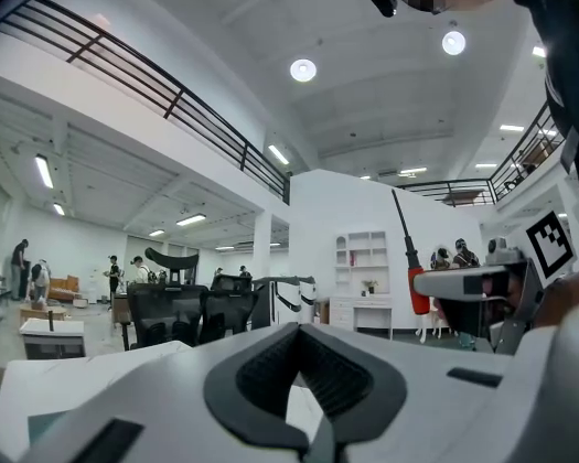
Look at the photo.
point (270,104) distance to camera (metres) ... 3.71
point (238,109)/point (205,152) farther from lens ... point (238,109)
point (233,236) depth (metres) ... 5.80
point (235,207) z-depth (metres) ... 3.65
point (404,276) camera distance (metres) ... 2.44
